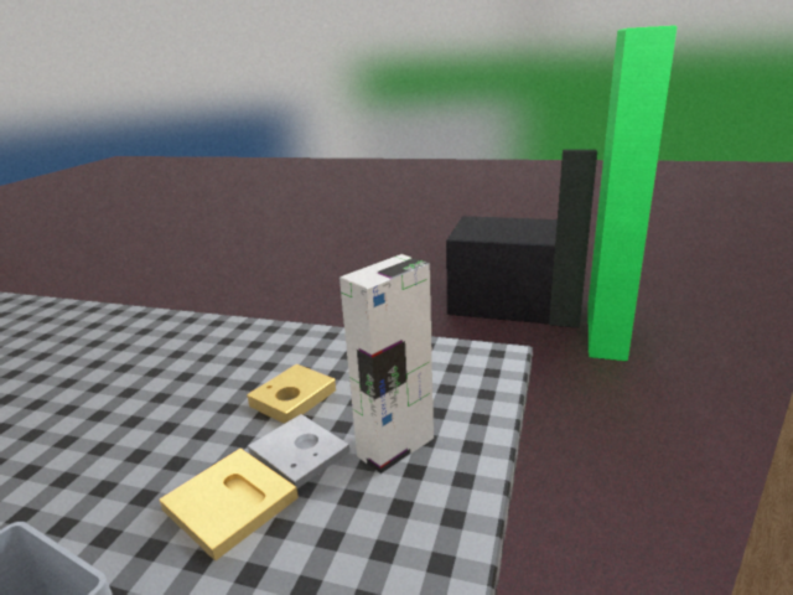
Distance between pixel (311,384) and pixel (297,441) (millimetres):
78 millimetres
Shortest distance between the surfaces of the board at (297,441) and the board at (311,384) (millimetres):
5 millimetres
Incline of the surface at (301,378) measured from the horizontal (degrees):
0°
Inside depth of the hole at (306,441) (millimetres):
7 millimetres
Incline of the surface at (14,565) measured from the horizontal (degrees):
90°
